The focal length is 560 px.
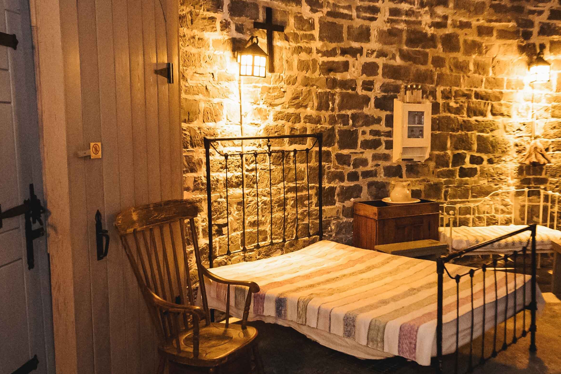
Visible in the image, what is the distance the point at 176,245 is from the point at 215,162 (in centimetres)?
114

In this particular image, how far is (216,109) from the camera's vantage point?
14.9ft

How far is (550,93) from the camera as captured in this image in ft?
20.0

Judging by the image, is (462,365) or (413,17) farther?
(413,17)

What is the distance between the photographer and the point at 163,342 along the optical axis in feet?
10.4

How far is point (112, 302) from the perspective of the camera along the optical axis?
124 inches

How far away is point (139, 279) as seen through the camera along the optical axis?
3.07 metres

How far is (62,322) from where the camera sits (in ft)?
9.54

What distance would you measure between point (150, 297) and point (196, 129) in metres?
1.70

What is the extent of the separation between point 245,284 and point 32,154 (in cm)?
130

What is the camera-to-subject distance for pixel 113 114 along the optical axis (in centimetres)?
309

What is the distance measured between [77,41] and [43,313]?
1.33 metres

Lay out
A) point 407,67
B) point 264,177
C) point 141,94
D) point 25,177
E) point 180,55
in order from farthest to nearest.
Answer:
point 407,67 > point 264,177 > point 180,55 > point 141,94 > point 25,177

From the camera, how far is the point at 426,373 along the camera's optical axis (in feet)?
12.4

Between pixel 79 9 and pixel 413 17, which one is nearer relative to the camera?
pixel 79 9

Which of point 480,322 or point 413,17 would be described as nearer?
point 480,322

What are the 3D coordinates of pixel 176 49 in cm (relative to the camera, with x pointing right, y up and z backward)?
(-64, 88, -366)

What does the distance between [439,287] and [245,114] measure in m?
2.43

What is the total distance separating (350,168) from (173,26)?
8.64 ft

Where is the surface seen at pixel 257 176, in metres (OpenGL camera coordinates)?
(-0.17, 0.10, -4.90)

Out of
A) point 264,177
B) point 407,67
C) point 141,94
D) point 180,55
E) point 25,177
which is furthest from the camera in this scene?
point 407,67

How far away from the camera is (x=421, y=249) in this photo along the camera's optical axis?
5.19m

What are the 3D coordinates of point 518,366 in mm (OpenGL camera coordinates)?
(1693, -1271, -3764)
